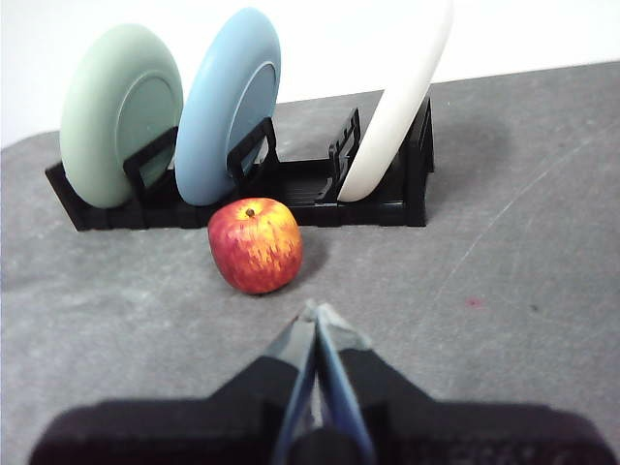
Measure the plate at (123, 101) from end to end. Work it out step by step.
Actual span ≈ 16.8 cm
Edges: (71, 182), (162, 42)
Span in pixels = √((162 - 71)² + (182 - 42)²) = 167 px
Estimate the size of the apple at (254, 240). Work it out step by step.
Actual span ≈ 7.5 cm
Edges: (241, 200), (271, 290)
Span in pixels = √((271 - 241)² + (290 - 200)²) = 95 px
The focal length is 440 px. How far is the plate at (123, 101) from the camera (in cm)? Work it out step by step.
Depth = focal length × actual span / span in pixels = 440 × 16.8 / 167 = 44.3 cm
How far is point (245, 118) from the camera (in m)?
0.411
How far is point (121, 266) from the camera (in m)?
0.426
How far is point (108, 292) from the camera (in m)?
0.394
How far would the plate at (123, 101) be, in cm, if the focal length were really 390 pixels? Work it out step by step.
Depth = focal length × actual span / span in pixels = 390 × 16.8 / 167 = 39.2 cm
